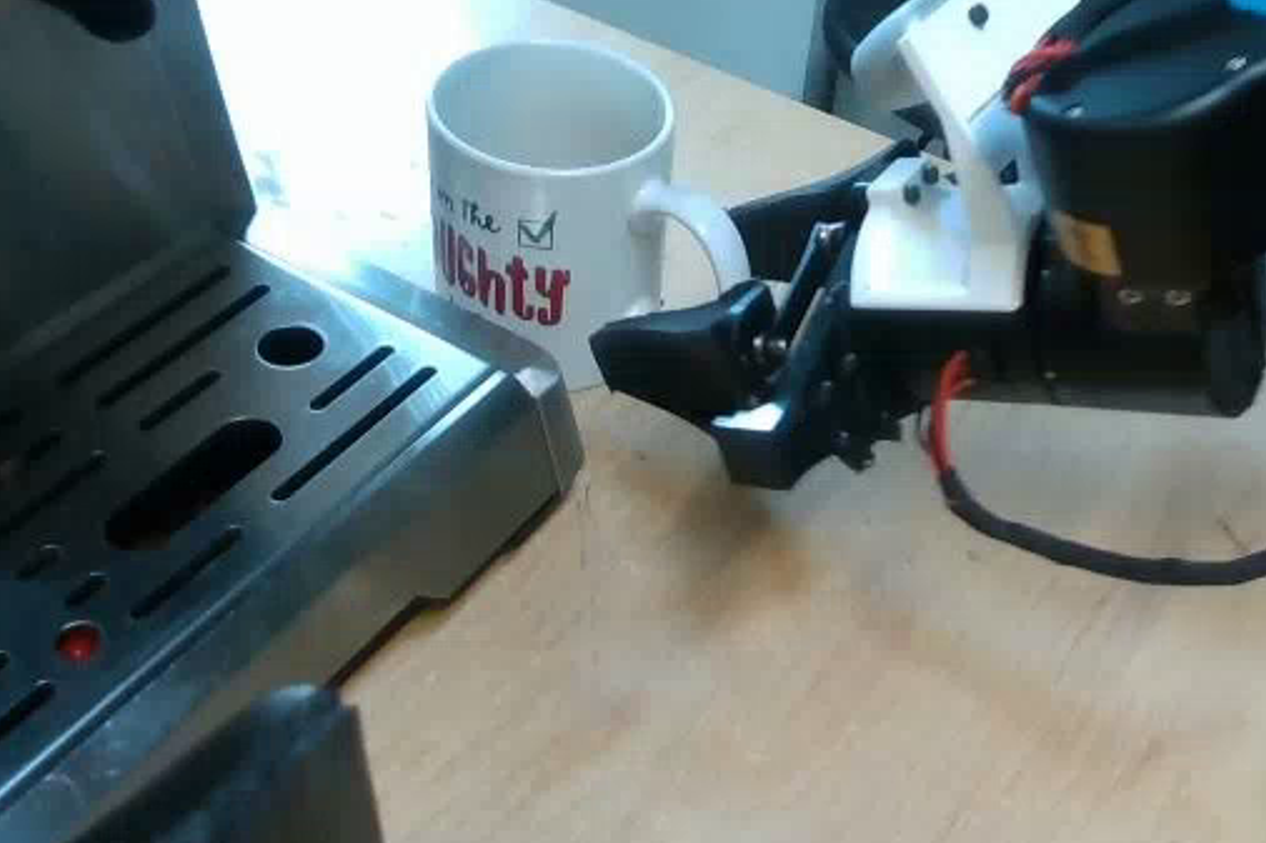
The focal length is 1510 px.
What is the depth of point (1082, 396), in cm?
40.0
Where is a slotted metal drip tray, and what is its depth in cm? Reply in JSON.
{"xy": [188, 459], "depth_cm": 41.3}
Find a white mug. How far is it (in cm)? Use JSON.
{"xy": [551, 136], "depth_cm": 54.4}
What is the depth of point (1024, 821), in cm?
43.0
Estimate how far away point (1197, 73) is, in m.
0.32
